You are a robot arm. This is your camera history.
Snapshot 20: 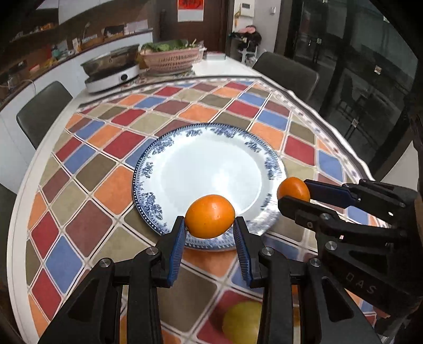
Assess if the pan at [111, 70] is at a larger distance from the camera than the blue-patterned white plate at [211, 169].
Yes.
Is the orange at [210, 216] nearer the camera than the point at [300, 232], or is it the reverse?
The orange at [210, 216].
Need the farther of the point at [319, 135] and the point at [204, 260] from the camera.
The point at [319, 135].
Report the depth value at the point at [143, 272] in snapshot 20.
0.061 m.
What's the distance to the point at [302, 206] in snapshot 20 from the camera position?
0.106 m.
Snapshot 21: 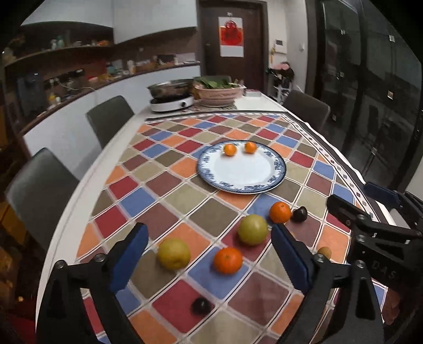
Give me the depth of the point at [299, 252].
0.074 m.
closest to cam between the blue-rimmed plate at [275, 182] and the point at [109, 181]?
The blue-rimmed plate at [275, 182].
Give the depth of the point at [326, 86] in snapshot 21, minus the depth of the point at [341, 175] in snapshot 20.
0.994 m.
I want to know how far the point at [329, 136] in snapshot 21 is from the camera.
1.400 m.
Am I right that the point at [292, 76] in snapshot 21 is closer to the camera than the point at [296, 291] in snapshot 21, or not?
No.
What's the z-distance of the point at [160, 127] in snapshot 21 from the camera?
0.627 m.
